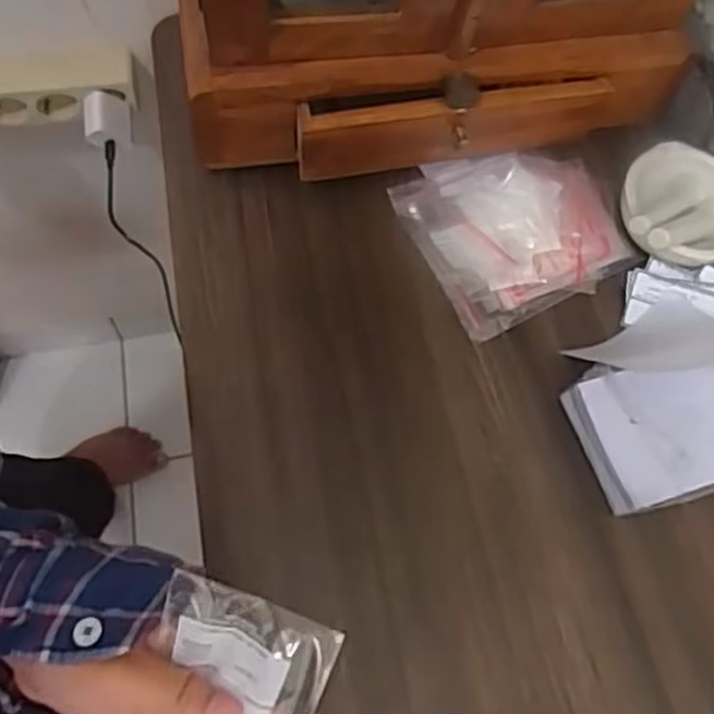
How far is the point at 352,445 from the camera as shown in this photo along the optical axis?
550mm

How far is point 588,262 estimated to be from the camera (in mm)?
585

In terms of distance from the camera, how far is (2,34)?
2.167ft

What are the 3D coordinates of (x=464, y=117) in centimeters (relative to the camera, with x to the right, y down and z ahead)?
(7.8, -17.6, 53.3)

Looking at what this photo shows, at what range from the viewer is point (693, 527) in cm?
54.6

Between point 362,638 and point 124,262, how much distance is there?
69.3 cm

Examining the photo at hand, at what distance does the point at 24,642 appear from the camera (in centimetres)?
32.9

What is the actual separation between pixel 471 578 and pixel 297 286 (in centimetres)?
22.7

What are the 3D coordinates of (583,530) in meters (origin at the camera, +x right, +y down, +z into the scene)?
(0.149, 0.106, 0.541)

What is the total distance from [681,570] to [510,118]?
0.325 m

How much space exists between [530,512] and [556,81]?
303mm

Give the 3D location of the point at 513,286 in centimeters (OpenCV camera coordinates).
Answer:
(11.8, -5.8, 57.9)

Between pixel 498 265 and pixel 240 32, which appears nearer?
pixel 240 32

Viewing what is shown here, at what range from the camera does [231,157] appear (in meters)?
0.566

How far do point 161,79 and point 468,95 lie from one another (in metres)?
0.266

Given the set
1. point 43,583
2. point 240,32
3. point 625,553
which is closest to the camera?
point 43,583

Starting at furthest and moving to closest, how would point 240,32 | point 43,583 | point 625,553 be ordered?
point 625,553 > point 240,32 > point 43,583

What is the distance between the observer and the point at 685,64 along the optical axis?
55.1 cm

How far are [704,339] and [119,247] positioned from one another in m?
0.745

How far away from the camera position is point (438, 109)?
20.71 inches

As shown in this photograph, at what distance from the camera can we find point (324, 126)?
20.38 inches

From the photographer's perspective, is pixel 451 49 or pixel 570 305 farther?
pixel 570 305
